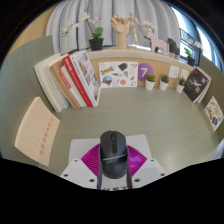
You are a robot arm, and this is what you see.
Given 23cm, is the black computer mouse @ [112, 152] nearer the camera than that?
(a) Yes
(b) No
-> (a)
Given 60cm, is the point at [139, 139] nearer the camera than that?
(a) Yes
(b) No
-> (a)
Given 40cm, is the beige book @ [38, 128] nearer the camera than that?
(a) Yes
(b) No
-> (a)
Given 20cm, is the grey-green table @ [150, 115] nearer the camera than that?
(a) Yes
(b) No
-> (b)
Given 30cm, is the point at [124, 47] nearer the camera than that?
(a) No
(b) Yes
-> (a)
